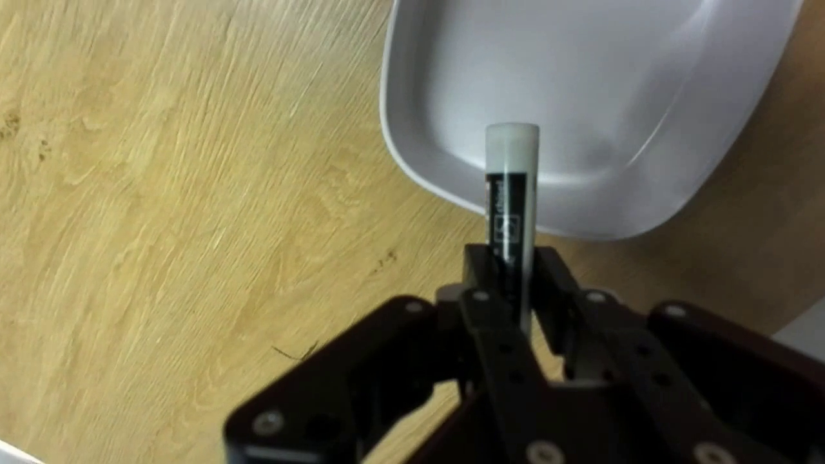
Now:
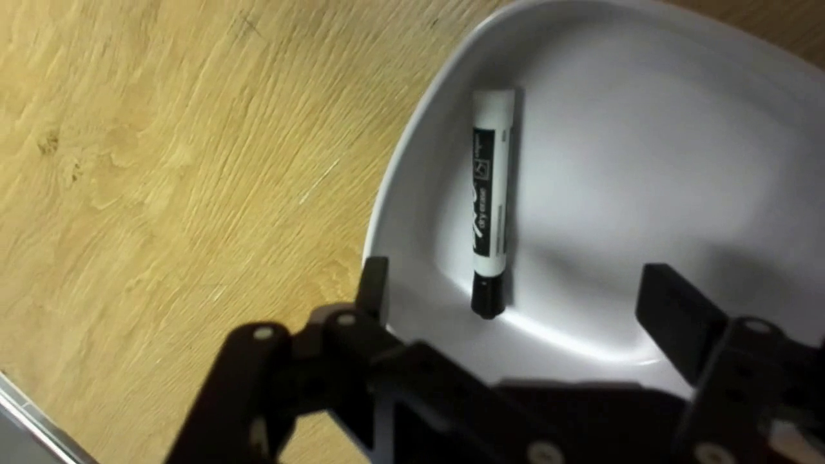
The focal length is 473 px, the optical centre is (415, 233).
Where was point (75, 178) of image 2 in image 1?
[42, 157]
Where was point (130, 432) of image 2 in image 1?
[135, 438]
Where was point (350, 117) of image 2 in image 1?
[327, 18]
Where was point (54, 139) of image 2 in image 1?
[14, 119]
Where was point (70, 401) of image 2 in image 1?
[57, 427]
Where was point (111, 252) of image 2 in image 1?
[93, 229]
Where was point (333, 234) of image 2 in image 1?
[327, 139]
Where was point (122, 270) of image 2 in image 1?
[107, 246]
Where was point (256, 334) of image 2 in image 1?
on the gripper
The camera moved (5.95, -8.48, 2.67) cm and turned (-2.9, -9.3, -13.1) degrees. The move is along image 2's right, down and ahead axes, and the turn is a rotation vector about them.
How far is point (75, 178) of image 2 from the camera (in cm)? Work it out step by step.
Match in image 1: (42, 157)
Lens distortion: small
Corrected for the turn = (42, 157) rotated by (2.9, 9.3, 13.1) degrees = (175, 74)
Parallax in y = 74 − 178 = -104 px
Pixels from centre = 74 − 233 = -159 px
Depth = (focal length × move down − pixels from centre × move ahead) ÷ parallax = (473 × (-8.48) − (-159) × 2.67) ÷ (-104) = (-4011.04 − (-424.53)) ÷ (-104) = -3586.51 ÷ (-104) = 34.5 cm
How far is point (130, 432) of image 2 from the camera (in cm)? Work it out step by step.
Match in image 1: (135, 438)
Lens distortion: small
Corrected for the turn = (135, 438) rotated by (2.9, 9.3, 13.1) degrees = (202, 342)
Parallax in y = 342 − 432 = -90 px
Pixels from centre = 342 − 233 = 109 px
Depth = (focal length × move down − pixels from centre × move ahead) ÷ parallax = (473 × (-8.48) − 109 × 2.67) ÷ (-90) = (-4011.04 − 291.03) ÷ (-90) = -4302.07 ÷ (-90) = 47.8 cm
